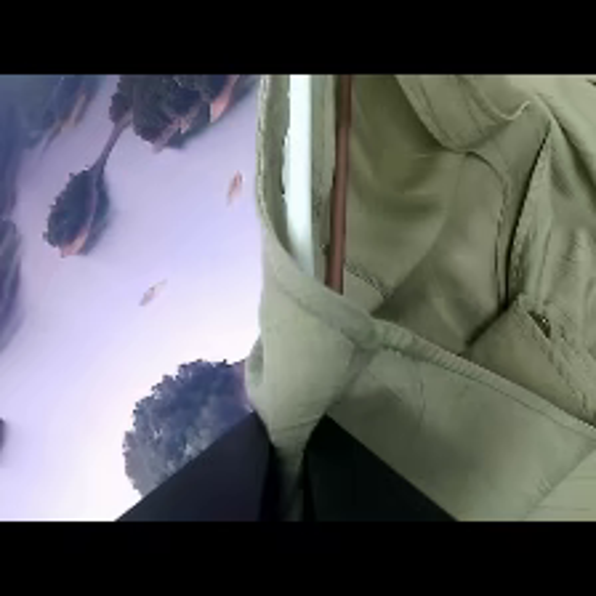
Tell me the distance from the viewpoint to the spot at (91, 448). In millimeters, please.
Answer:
About 358 mm.
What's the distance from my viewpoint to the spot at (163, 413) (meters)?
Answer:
Its depth is about 0.356 m.
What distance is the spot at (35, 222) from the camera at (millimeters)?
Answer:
The camera is 405 mm from the spot at (35, 222).
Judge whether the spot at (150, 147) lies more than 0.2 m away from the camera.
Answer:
yes
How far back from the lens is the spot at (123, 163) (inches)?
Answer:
It's 15.9 in away.
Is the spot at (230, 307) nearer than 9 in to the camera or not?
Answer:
no
